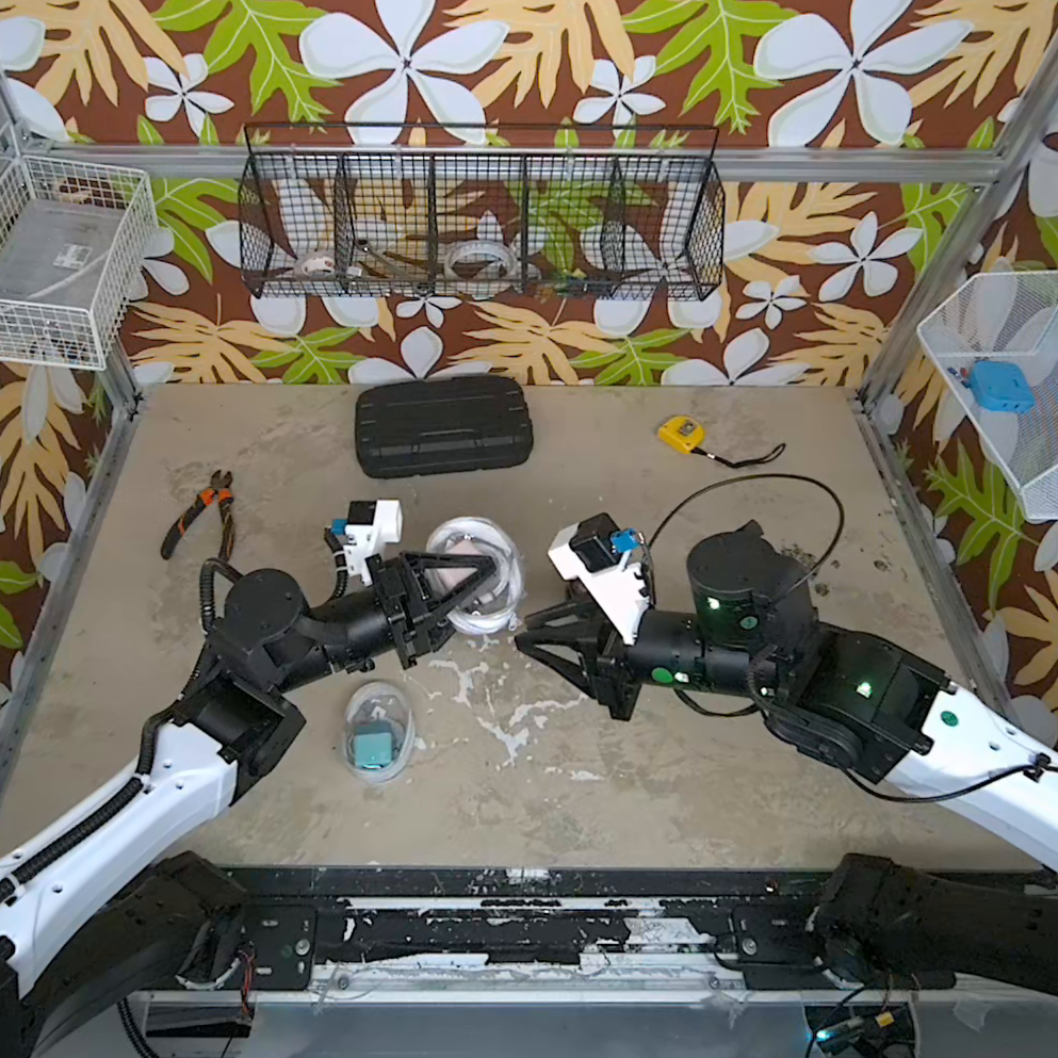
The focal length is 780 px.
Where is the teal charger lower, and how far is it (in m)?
(373, 751), 0.852 m
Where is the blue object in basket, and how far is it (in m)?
(1005, 387), 0.872 m
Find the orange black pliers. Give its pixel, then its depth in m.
(221, 492), 1.096 m
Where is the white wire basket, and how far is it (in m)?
(35, 260), 0.867 m
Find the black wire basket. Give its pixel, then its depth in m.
(370, 210), 1.000 m
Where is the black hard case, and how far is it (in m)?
(406, 426), 1.117 m
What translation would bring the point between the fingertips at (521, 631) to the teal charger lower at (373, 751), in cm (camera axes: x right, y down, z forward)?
-14.6, 17.3, 20.0
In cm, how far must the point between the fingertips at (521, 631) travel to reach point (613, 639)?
10.7
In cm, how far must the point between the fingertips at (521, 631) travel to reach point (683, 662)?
14.3
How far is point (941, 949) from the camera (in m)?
0.593
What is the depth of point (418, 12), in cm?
83.4
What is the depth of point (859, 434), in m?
1.214
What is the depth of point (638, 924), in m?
0.776
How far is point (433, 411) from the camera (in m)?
1.132
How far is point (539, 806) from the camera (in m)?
0.846
